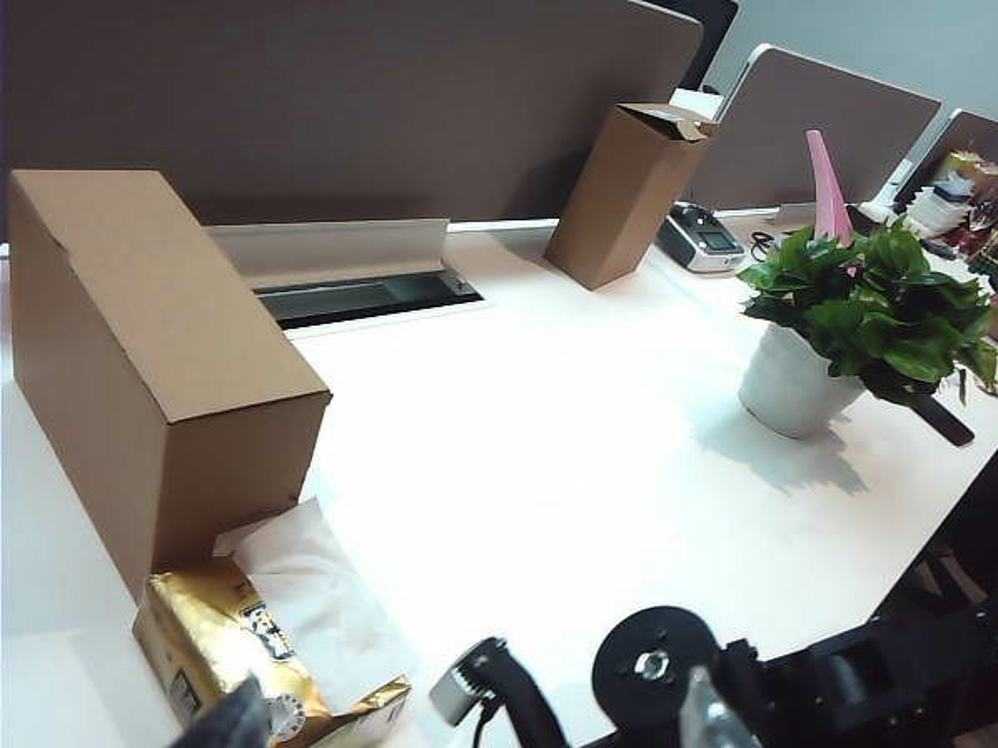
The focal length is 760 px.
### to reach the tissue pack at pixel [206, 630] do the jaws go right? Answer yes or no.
No

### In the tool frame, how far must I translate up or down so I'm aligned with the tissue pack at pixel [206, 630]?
23.3cm down.

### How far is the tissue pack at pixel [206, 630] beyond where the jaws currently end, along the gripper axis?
Approximately 24.0cm.

